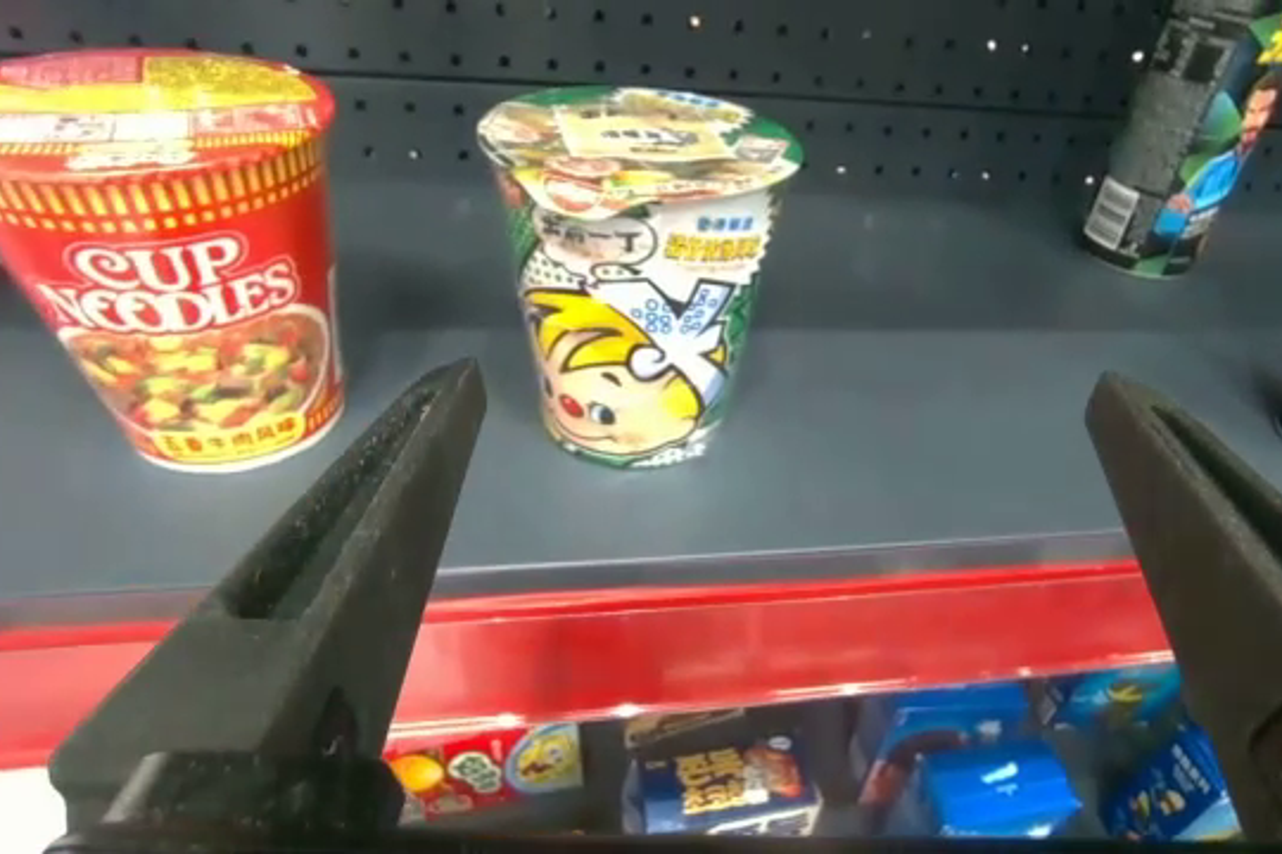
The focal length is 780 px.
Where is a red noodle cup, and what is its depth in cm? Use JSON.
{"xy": [179, 262], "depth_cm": 19.1}
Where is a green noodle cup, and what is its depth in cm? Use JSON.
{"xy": [642, 271], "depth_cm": 20.9}
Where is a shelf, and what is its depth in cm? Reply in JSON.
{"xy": [917, 451], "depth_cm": 29.0}
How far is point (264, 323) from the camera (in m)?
0.218
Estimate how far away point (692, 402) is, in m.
0.250
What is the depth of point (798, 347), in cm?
33.8
